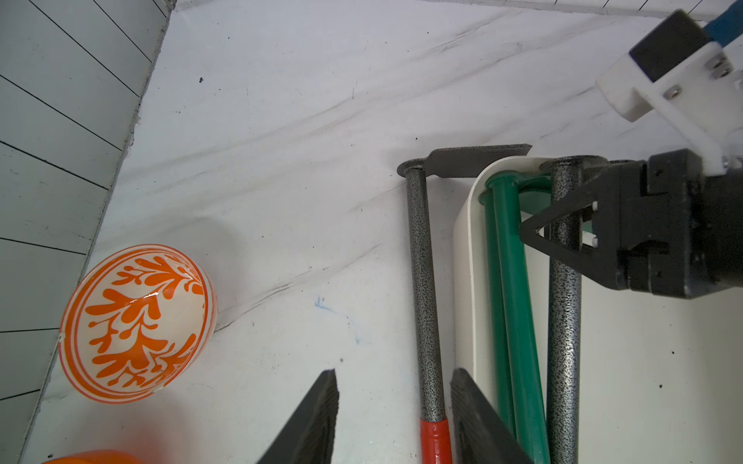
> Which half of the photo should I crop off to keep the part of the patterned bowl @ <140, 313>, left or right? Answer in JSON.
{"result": "right"}
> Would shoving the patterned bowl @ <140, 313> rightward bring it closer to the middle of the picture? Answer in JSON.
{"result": "yes"}
